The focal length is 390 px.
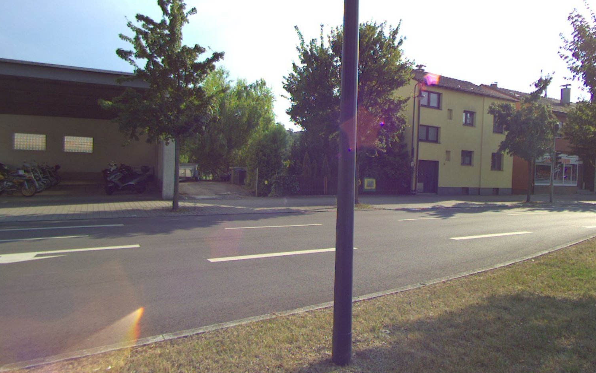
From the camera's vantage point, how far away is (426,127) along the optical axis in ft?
83.9

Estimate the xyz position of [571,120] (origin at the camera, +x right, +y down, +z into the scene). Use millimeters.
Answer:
(20687, -4804, 28695)

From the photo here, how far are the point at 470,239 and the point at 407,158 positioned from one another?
16315 millimetres

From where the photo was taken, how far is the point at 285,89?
1747 cm

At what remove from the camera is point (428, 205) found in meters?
18.2

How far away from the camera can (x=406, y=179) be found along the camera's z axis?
2545cm

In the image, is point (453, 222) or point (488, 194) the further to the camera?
point (488, 194)

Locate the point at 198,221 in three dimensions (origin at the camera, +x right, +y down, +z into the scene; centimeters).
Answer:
(-278, 94, 1117)

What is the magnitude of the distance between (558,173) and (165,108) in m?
34.5

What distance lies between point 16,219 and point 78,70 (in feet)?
23.9

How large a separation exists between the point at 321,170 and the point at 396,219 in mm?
10297

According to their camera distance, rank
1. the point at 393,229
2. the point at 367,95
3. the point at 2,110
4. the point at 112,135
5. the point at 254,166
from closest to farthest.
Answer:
the point at 393,229, the point at 367,95, the point at 254,166, the point at 2,110, the point at 112,135

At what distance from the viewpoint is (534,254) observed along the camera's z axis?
267 inches

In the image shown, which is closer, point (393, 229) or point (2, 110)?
point (393, 229)

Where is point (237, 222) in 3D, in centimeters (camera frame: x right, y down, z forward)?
(-169, 97, 1114)

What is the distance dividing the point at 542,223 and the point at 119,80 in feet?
54.8

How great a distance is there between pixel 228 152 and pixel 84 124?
1424 cm

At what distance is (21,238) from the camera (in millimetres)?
8191

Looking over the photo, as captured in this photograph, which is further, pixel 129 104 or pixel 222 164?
pixel 222 164

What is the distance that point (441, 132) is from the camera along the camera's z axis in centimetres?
2633

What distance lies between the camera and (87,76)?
16.0 m

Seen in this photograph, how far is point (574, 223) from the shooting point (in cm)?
1213

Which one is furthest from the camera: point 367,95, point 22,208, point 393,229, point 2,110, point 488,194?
point 2,110
